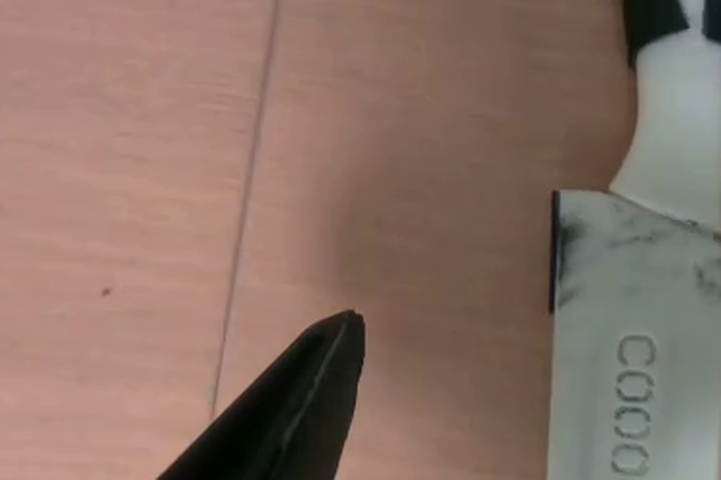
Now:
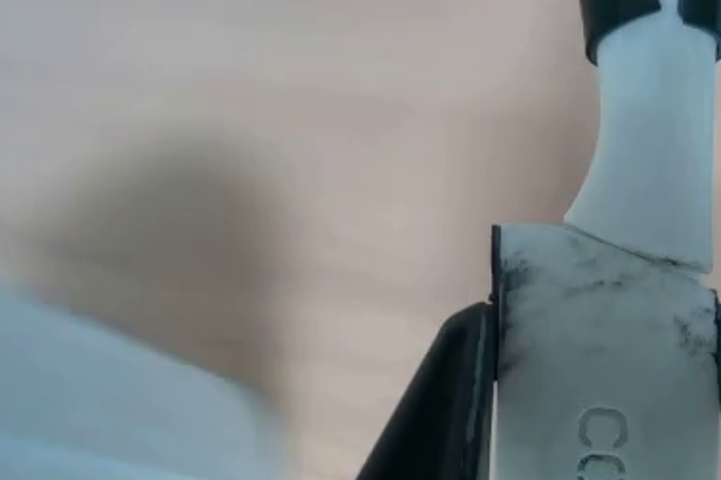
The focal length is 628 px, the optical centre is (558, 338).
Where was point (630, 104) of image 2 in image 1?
moved
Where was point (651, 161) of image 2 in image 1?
moved
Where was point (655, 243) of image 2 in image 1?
moved
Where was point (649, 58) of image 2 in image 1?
moved
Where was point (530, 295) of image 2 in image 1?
moved
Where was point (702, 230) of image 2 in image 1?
moved
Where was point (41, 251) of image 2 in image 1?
out of view
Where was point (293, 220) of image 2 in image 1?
out of view
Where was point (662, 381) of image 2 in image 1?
moved
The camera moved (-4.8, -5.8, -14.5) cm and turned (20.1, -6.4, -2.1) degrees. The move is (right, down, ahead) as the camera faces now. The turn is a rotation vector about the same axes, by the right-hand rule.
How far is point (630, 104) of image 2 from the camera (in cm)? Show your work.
In image 1: it moved, so can't triangulate
Depth ~ 13.2 cm
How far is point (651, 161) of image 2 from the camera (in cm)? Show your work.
In image 1: it moved, so can't triangulate
Depth ~ 13.2 cm
